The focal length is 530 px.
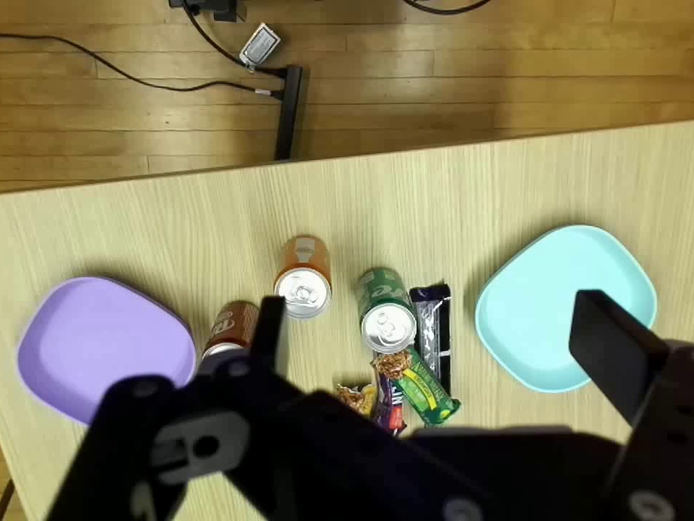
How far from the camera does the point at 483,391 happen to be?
2.203 ft

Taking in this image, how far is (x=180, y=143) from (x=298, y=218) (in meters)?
0.79

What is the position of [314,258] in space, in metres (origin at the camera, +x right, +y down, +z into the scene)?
(-0.033, -0.002, 0.523)

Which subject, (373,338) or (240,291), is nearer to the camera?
(373,338)

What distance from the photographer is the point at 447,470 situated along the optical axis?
0.253 feet

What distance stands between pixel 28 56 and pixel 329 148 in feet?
2.35

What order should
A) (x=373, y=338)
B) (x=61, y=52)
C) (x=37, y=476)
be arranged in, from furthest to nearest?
(x=61, y=52), (x=37, y=476), (x=373, y=338)

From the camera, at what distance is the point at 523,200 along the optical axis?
1.944 feet

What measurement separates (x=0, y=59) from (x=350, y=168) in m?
1.06

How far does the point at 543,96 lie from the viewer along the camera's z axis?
1.26 meters

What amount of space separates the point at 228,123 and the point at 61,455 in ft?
2.70

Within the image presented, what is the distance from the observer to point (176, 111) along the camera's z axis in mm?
1232

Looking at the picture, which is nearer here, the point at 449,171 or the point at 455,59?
the point at 449,171

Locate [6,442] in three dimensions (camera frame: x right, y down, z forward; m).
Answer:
(-0.431, 0.230, 0.657)

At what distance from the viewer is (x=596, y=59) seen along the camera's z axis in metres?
1.24

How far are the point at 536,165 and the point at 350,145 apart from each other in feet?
2.44

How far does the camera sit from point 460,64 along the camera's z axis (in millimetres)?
1225

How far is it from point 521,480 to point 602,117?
1.39 m

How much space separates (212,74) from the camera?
1207mm

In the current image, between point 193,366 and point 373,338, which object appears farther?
point 193,366

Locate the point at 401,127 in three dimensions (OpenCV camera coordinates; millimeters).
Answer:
(130, -318, 1267)

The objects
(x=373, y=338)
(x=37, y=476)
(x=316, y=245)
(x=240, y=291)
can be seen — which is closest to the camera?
(x=373, y=338)

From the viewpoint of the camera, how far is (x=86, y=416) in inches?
24.63
